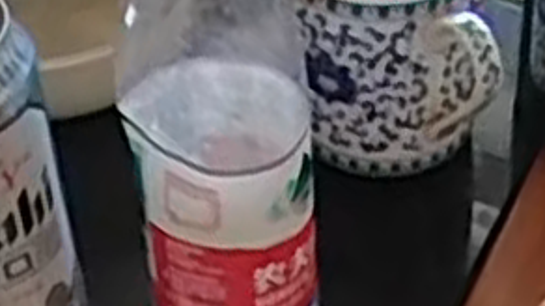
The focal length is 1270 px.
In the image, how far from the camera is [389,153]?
0.583 metres

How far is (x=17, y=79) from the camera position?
424mm

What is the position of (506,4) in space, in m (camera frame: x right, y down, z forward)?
(0.129, -0.082, 0.701)

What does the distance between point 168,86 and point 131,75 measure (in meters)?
0.015

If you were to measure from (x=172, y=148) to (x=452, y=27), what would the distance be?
15.1 centimetres

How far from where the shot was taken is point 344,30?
538 millimetres

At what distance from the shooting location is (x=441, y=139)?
1.910 ft

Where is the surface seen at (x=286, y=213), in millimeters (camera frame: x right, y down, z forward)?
(5, 21, 443)

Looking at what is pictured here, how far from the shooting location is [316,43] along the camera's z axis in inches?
21.65

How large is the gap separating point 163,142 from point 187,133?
0.47 inches

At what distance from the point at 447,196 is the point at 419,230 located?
0.077 ft

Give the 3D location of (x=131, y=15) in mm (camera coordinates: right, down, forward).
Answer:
(-46, -45, 417)

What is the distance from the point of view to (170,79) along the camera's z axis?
430 millimetres

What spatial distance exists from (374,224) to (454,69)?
0.333 ft

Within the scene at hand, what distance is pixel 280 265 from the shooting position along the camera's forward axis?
0.465 meters

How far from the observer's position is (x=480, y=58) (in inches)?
20.12

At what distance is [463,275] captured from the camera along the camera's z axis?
653 mm
